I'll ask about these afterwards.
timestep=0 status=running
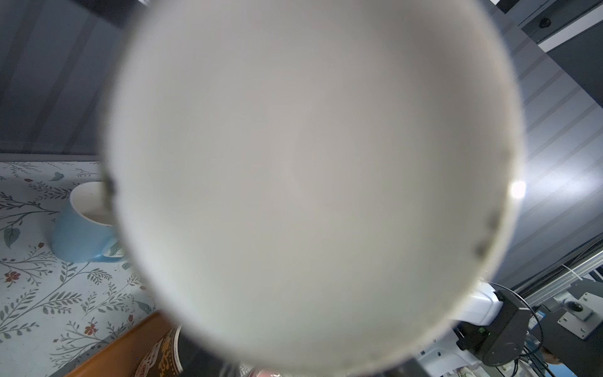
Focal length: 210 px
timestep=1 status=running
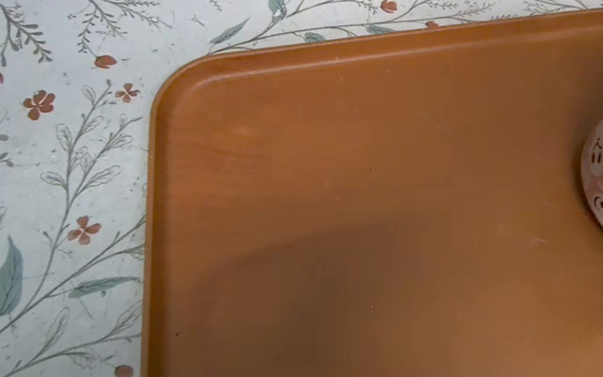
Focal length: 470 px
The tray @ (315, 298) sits twenty-three centimetres from the camera.
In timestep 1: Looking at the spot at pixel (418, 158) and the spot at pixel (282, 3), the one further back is the spot at pixel (282, 3).
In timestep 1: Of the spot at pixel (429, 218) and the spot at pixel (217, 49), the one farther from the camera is the spot at pixel (217, 49).
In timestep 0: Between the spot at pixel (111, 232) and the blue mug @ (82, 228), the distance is three centimetres.
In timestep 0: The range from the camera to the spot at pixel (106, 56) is thirty-eight centimetres.
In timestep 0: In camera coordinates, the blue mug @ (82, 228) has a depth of twenty-nine centimetres.
